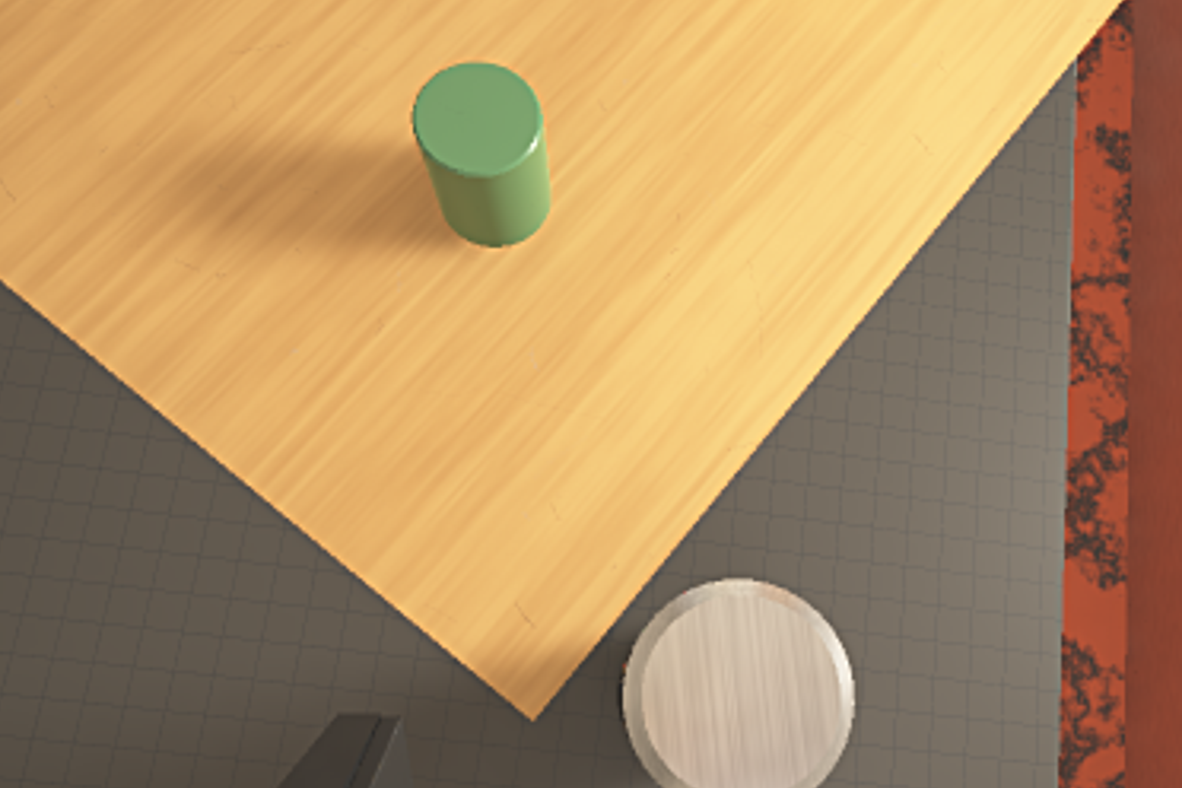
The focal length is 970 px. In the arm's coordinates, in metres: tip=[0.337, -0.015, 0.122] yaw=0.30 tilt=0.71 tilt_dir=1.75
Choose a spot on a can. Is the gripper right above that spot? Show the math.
Can: at (738, 697)
Going straight down, the gripper lands at: (700, 735)
Offset right in the image ≈ 0.008 m
Offset up in the image ≈ 0.008 m
Image right, in the arm's axes = (cos(yaw), sin(yaw)) = (cos(0.30), sin(0.30)) = (0.955, 0.296)
Image up, in the arm's axes = (-sin(yaw), cos(yaw)) = (-0.296, 0.955)
Move = offset right × image right + offset up × image up = 0.008 × (0.955, 0.296) + 0.008 × (-0.296, 0.955) = (0.005, 0.010) m
New position = tip + move = (0.337, -0.015) + (0.005, 0.010) = (0.342, -0.005) m
Distance to move = √(0.005² + 0.010²) = 0.011 m
Lined up (within 0.02 m)? 0.011 < 0.02, so yes
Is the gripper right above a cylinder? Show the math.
Cylinder: at (484, 150)
Going straight down, the gripper lands at: (700, 735)
Offset right in the image ≈ -0.069 m
Offset up in the image ≈ 0.185 m
Image right, in the arm's axes = (cos(yaw), sin(yaw)) = (cos(0.30), sin(0.30)) = (0.955, 0.296)
Image up, in the arm's axes = (-sin(yaw), cos(yaw)) = (-0.296, 0.955)
Move = offset right × image right + offset up × image up = -0.069 × (0.955, 0.296) + 0.185 × (-0.296, 0.955) = (-0.121, 0.156) m
New position = tip + move = (0.337, -0.015) + (-0.121, 0.156) = (0.216, 0.141) m
Distance to move = √((-0.121)² + 0.156²) = 0.197 m
Lined up (within 0.02 m)? 0.197 ≥ 0.02, so no
